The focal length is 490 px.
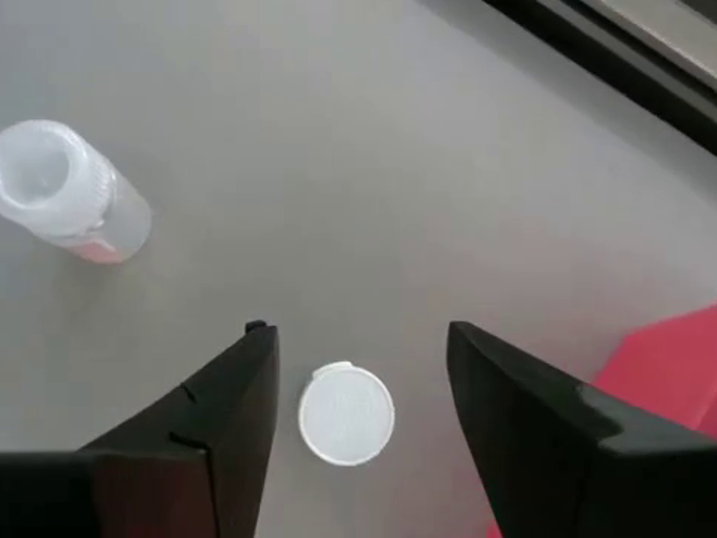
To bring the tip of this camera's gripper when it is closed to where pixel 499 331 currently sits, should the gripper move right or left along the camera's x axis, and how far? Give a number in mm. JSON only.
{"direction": "right", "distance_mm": 56}

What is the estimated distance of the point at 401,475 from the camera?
194 millimetres

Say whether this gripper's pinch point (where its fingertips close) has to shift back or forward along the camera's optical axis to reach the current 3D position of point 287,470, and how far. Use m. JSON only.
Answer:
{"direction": "forward", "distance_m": 0.079}

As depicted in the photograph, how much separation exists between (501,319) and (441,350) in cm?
3.0

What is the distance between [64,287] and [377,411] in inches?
5.32

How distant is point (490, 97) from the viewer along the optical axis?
23.3cm

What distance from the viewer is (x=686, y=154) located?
23.7 cm

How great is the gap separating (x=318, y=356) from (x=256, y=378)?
0.12m

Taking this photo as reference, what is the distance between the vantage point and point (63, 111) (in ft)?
0.67

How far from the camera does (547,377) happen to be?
81mm

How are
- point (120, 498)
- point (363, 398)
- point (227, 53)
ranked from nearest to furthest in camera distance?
point (120, 498) → point (363, 398) → point (227, 53)

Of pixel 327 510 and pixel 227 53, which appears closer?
pixel 327 510

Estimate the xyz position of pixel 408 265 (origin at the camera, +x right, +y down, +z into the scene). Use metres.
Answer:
(0.021, -0.002, 0.212)

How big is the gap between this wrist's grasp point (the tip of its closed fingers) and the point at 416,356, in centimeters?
9.8

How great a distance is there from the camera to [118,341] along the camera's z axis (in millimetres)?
190

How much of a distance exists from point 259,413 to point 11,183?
4.35 inches

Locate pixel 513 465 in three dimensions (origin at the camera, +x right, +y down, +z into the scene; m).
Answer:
(0.025, 0.032, 0.079)

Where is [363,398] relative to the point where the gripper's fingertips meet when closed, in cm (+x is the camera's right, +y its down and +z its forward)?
(-0.2, 3.0, 7.4)

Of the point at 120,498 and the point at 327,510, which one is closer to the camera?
the point at 120,498

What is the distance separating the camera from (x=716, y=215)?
233 millimetres

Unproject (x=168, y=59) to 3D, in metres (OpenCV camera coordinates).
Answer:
(-0.087, -0.096, 0.216)

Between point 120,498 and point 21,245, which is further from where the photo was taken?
point 21,245

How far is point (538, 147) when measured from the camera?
0.23 m

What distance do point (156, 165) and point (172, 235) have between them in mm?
33

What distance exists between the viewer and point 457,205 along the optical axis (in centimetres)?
22.0

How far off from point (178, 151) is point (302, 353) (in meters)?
0.10

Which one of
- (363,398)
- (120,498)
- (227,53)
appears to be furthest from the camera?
(227,53)
